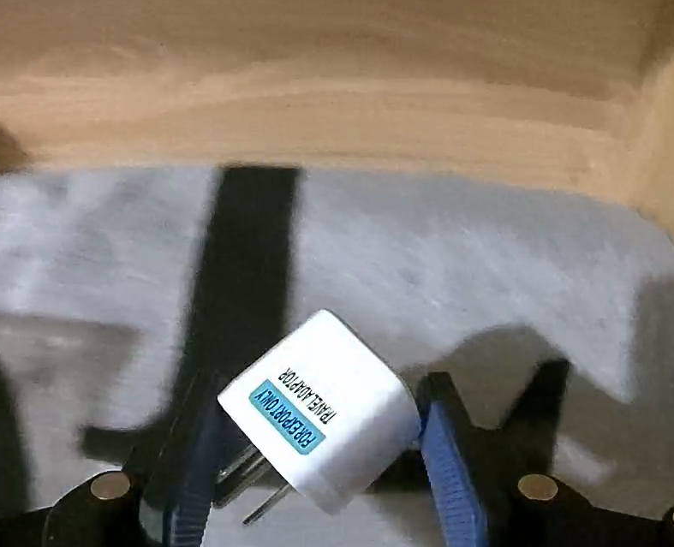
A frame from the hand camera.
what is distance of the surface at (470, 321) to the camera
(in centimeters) 20.0 cm
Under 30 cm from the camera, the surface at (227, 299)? Yes
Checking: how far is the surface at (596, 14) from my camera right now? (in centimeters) 22.1 cm
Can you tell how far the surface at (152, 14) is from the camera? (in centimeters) 22.9 cm
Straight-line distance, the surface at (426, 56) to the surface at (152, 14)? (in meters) 0.139 m
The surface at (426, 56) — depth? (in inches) 9.7 in
